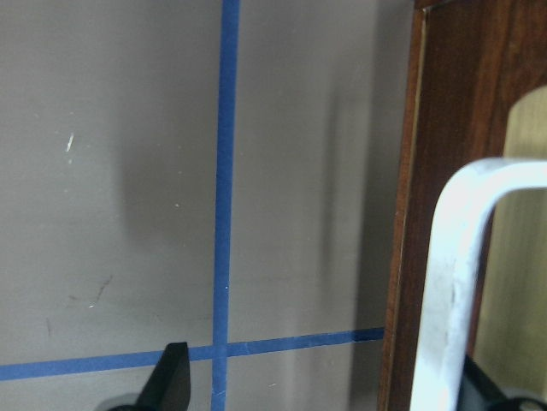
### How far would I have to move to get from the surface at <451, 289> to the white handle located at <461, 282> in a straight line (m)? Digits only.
0.004

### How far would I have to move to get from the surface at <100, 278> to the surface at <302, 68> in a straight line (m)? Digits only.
0.176

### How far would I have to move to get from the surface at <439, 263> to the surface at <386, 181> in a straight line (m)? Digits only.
0.153

